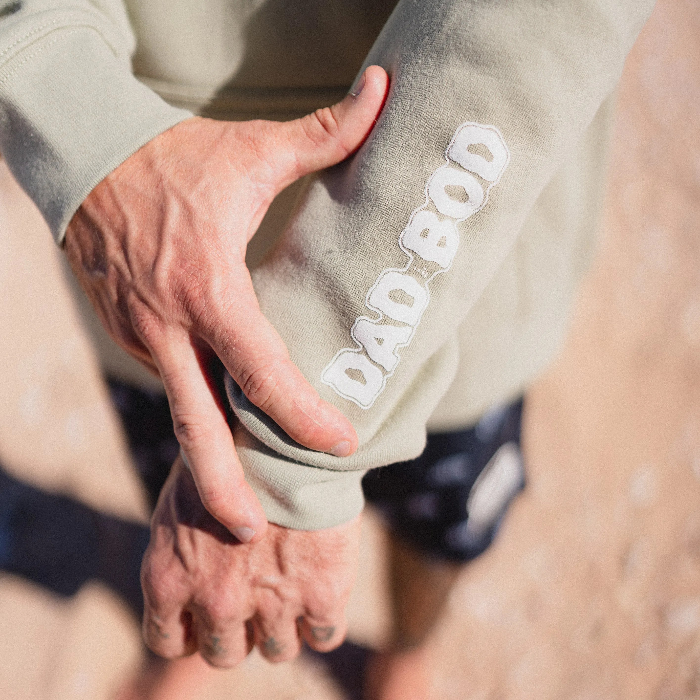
Planning a pinch grasp on the white bubble letter print at (417,246): how wide is it?
Answer: 2.6 cm
Whats the length of the white bubble letter print at (417,246)
Answer: 14.3 cm
closer to camera: the ribbed cuff at (298,488) or the navy blue shorts at (403,492)?
Answer: the ribbed cuff
how far the white bubble letter print at (417,246) from the ribbed cuff at (298,488)
Answer: 13.1 cm
